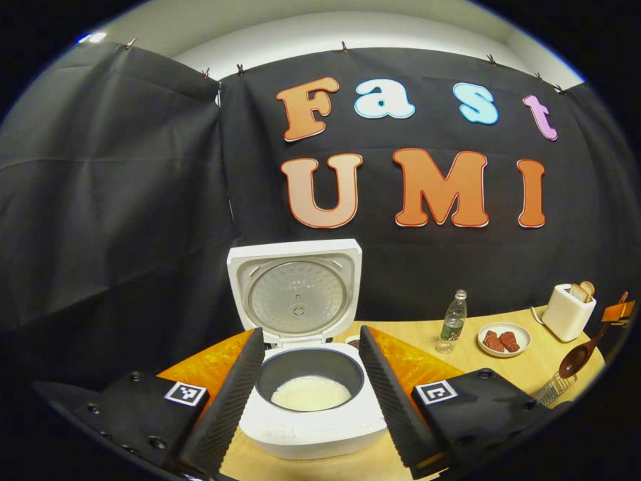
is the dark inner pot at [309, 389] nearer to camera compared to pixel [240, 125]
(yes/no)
Yes
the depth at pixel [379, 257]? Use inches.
32.1 inches
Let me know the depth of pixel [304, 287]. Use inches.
16.1 inches
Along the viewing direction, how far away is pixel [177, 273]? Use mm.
663 millimetres
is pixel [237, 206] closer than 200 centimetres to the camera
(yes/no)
Yes
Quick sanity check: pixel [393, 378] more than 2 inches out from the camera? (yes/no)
Yes
